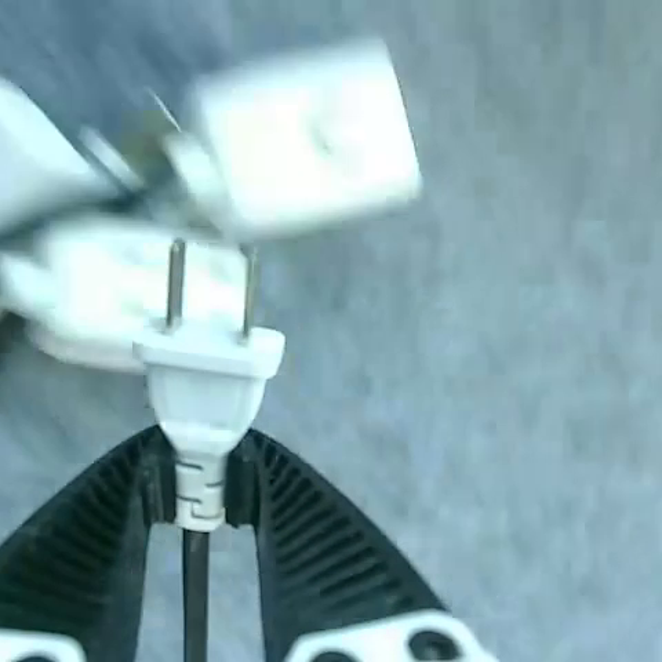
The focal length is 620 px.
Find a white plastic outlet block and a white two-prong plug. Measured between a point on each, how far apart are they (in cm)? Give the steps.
White plastic outlet block: pixel (301, 148), depth ≈ 13.9 cm
White two-prong plug: pixel (208, 371), depth ≈ 12.0 cm
Offset in the image plane ≈ 5.2 cm
Depth offset = 13.9 - 12.0 = 1.9 cm
Total distance = √(offset in the image plane² + depth offset²) = √(5.2² + 1.9²) = 5.5 cm
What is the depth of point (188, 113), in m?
0.165
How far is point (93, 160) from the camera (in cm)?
15.0
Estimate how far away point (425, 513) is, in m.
0.191
